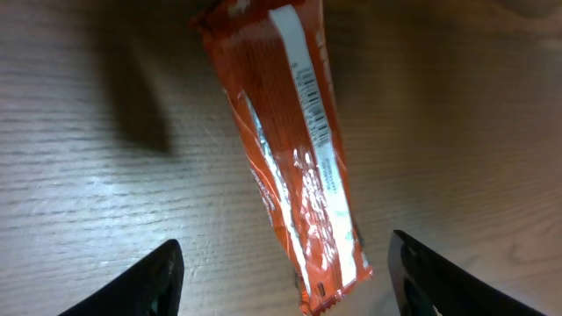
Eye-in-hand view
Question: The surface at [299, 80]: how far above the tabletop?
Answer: Approx. 2.6 cm.

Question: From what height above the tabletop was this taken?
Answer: Approx. 12.1 cm.

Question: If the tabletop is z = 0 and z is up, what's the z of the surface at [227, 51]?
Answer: Approx. 1.7 cm.

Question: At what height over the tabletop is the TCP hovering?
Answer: Approx. 5.2 cm.

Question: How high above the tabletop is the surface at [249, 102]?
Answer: Approx. 2.1 cm.

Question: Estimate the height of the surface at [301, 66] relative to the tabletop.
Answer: Approx. 2.5 cm.

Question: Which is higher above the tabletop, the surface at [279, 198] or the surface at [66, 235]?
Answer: The surface at [279, 198].

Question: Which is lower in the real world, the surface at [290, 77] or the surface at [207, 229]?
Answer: The surface at [207, 229].

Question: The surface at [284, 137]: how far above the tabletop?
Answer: Approx. 2.5 cm.

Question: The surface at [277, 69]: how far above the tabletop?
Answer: Approx. 2.5 cm.

